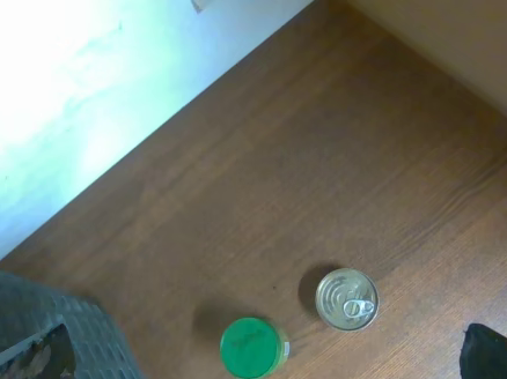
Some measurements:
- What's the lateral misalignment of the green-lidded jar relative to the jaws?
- 0.019 metres left, roughly.
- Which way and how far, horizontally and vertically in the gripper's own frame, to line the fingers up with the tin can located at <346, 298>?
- You'd move 0.091 metres right and 0.221 metres down.
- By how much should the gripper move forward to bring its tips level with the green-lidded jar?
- I'd say 0.239 metres.
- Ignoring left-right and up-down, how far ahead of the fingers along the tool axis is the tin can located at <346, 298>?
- About 0.298 metres along the axis.
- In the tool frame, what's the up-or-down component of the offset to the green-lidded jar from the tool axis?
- 0.242 metres down relative to the gripper axis.
